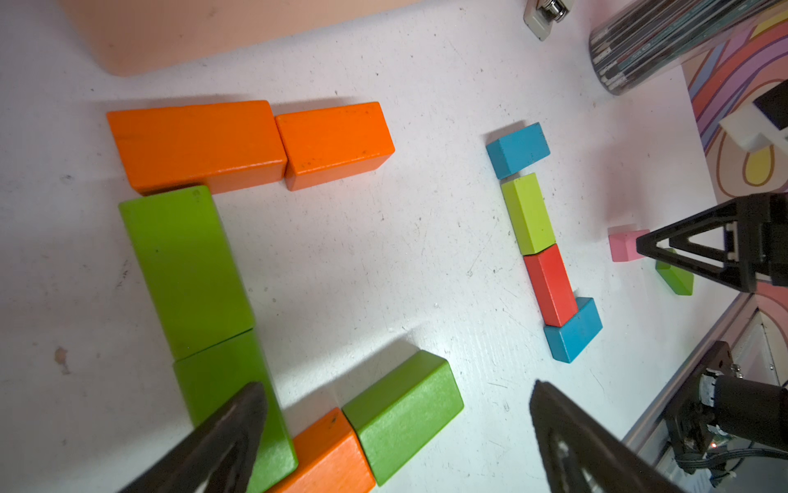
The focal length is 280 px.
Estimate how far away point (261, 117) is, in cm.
12.6
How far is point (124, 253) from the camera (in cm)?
12.0
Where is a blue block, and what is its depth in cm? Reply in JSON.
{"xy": [518, 149], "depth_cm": 22.5}
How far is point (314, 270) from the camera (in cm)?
15.5
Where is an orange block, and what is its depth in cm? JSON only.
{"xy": [214, 146], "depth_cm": 11.6}
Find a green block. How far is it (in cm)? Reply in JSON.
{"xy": [406, 408], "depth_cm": 14.2}
